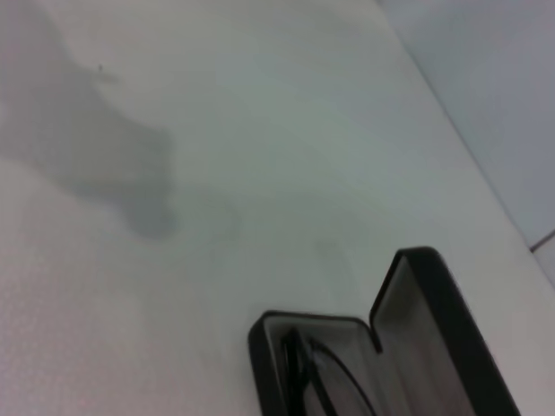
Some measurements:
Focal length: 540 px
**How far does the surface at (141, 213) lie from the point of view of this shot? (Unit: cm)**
27.0

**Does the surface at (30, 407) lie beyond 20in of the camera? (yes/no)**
no

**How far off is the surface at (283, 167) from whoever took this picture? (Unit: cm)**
35.7

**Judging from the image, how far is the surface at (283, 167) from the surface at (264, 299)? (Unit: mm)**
111

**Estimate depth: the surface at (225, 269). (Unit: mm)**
276

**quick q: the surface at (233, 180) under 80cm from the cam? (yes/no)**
yes

